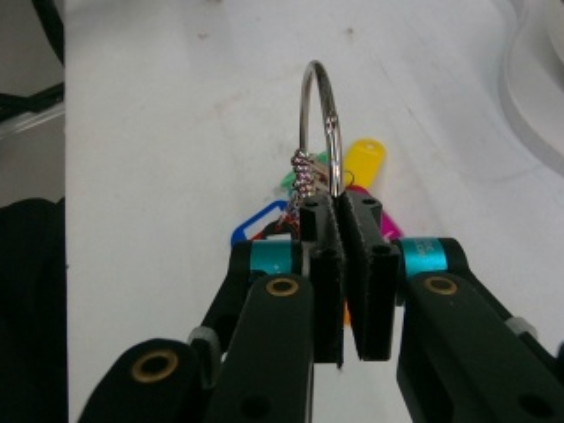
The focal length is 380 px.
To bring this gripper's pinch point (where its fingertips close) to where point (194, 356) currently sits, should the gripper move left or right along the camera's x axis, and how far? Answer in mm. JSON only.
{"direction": "left", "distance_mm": 26}

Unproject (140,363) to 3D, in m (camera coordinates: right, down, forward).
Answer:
(-0.020, 0.022, 0.056)

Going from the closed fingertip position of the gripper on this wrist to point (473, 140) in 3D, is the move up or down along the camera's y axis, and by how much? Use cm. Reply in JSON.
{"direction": "up", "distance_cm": 5.1}

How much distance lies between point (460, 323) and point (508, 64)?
223mm

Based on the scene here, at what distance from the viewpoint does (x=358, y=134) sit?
0.821 feet

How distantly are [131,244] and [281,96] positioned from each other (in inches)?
5.96

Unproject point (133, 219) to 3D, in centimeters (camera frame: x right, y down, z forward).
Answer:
(-10.6, 0.6, 27.6)

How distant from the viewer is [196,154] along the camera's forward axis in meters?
0.29

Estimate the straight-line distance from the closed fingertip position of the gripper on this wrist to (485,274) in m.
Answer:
0.12

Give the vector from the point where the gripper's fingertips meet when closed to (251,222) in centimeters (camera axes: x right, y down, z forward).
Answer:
(-3.3, -0.1, 13.1)

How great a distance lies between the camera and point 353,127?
0.833ft

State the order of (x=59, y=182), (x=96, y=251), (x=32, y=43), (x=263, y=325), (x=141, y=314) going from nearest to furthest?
1. (x=263, y=325)
2. (x=141, y=314)
3. (x=96, y=251)
4. (x=59, y=182)
5. (x=32, y=43)

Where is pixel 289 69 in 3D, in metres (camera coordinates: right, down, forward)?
(0.006, -0.111, 0.298)

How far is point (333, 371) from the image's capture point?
190mm

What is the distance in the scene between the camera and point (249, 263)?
9.0cm

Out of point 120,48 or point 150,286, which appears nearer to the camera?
point 150,286

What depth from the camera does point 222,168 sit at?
0.27m

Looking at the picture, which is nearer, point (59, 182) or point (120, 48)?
point (120, 48)

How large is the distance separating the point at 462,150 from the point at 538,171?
4.1cm

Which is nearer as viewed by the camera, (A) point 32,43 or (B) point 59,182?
(B) point 59,182

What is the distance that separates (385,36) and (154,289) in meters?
0.24

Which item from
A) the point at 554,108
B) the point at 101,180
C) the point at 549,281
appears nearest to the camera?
the point at 549,281

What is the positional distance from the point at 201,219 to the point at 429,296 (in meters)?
0.21

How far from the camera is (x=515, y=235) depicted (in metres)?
0.19

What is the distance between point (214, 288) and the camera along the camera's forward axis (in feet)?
0.76

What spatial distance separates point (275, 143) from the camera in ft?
0.88

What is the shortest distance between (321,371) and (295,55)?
233 millimetres
